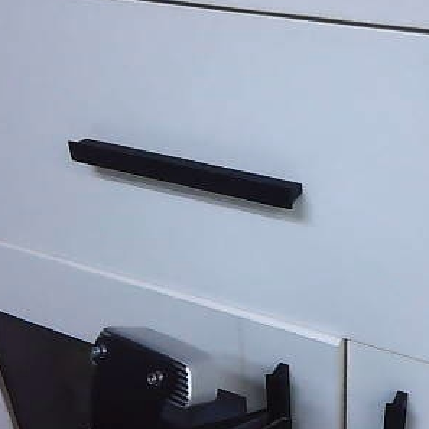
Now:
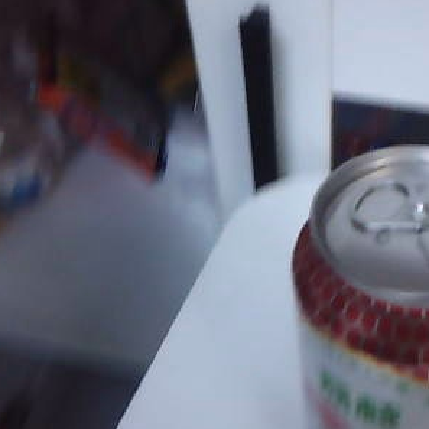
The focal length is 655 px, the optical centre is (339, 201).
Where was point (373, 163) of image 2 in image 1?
out of view
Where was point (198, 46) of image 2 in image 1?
[348, 398]
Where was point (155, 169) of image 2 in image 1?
hidden
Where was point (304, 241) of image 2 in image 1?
out of view
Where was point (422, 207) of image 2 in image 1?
out of view
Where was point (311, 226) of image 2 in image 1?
out of view
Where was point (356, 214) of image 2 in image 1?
out of view
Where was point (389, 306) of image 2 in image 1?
out of view
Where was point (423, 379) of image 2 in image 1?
out of view
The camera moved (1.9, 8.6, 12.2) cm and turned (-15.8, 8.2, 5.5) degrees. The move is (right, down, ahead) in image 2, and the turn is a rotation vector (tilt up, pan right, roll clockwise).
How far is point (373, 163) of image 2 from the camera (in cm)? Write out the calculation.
Same point in image 1: out of view, so can't triangulate
Estimated depth ≈ 18.0 cm
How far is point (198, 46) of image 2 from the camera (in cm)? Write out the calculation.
Same point in image 1: (348, 398)
Lens distortion: small
Corrected for the turn = (348, 398) rotated by (15.8, -8.2, -5.5) degrees = (265, 215)
Disparity in y = 215 − 46 = 169 px
Pixels from centre = 215 − 201 = 14 px
Depth = (focal length × move down − pixels from centre × move ahead) ÷ disparity = (655 × 8.6 − 14 × 12.2) ÷ 169 = (5633 − 170.8) ÷ 169 = 5462.2 ÷ 169 = 32.3 cm
